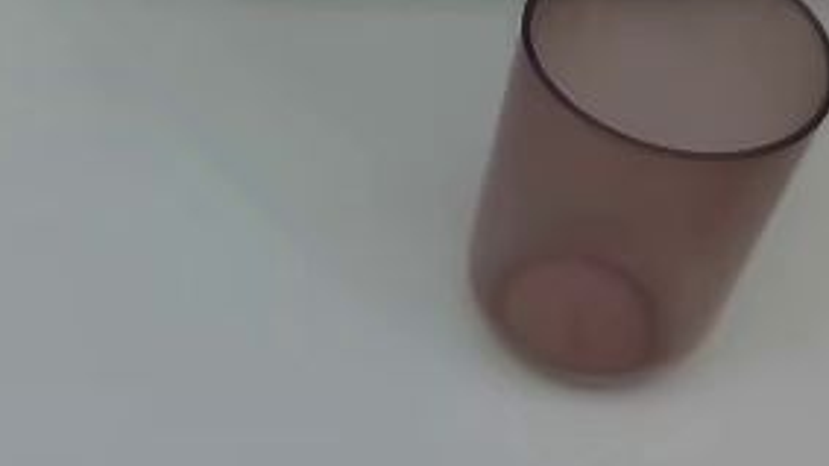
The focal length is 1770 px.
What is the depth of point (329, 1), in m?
0.535
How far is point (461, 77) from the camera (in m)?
0.517
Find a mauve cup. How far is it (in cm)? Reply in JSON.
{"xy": [669, 92], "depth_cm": 42.4}
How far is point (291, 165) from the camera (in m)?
0.491
